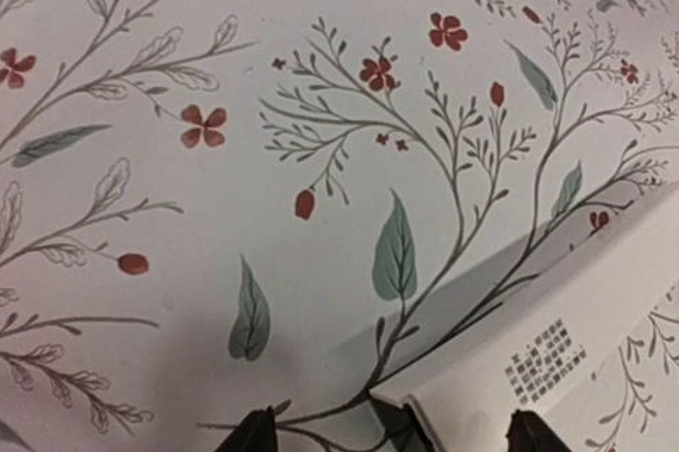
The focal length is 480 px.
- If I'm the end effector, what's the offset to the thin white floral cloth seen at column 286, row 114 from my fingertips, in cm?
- In gripper coordinates, the offset from the fingertips to the thin white floral cloth seen at column 286, row 114 is 3.1 centimetres left, 4.9 centimetres up and 6.9 centimetres forward.
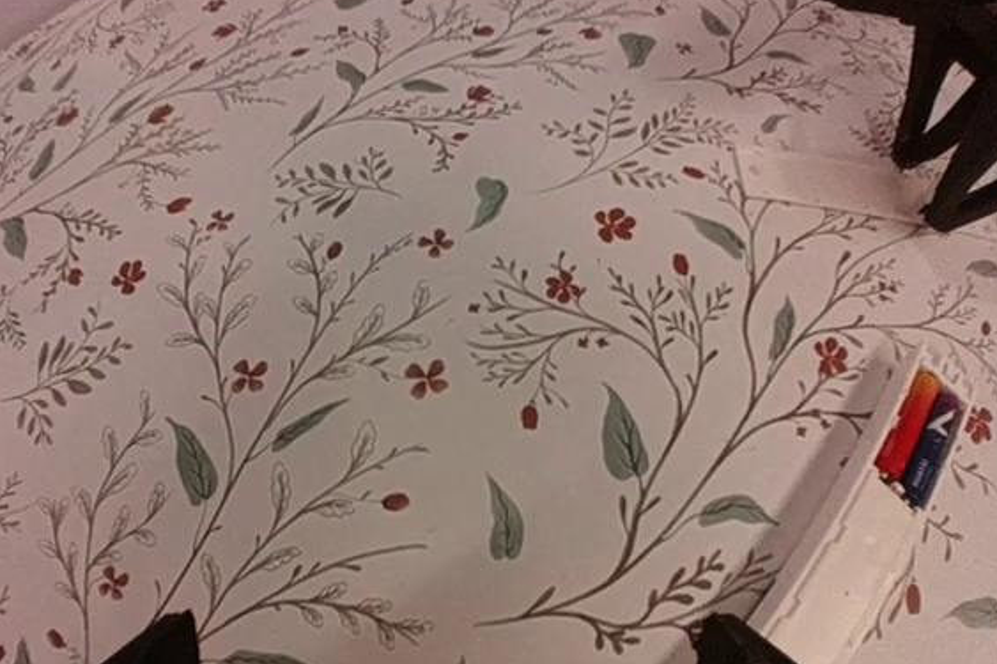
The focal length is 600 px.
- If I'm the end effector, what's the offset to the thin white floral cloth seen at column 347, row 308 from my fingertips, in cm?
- In gripper coordinates, the offset from the fingertips to the thin white floral cloth seen at column 347, row 308 is 3.6 centimetres left, 0.9 centimetres up and 13.5 centimetres forward.
